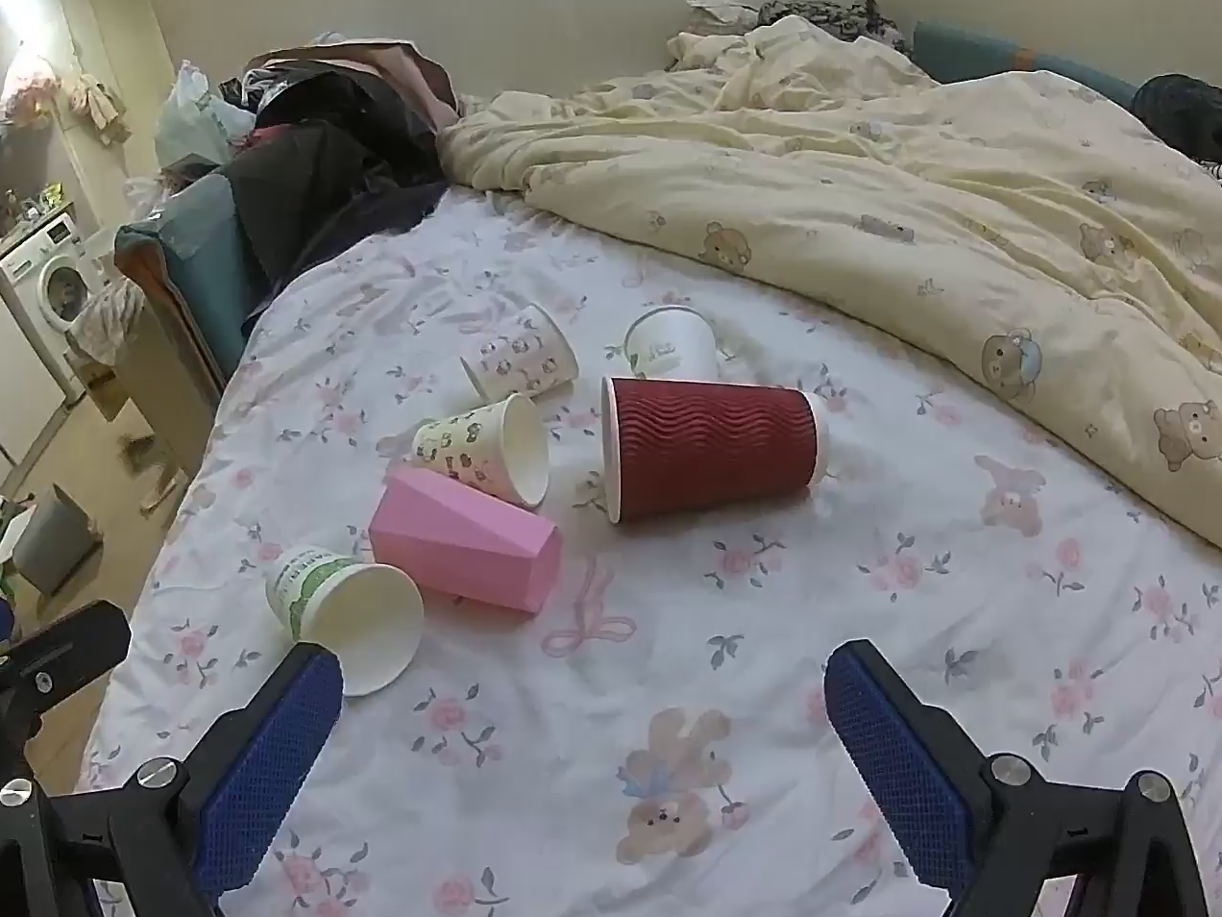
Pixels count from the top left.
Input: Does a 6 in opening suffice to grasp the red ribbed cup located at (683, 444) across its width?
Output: Yes.
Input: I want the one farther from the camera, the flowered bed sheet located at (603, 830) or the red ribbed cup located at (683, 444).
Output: the red ribbed cup
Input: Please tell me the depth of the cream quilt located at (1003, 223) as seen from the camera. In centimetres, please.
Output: It's roughly 43.0 cm from the lens.
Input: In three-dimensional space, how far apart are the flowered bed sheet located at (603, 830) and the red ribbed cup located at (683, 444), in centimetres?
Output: I'd say 19.6 cm.
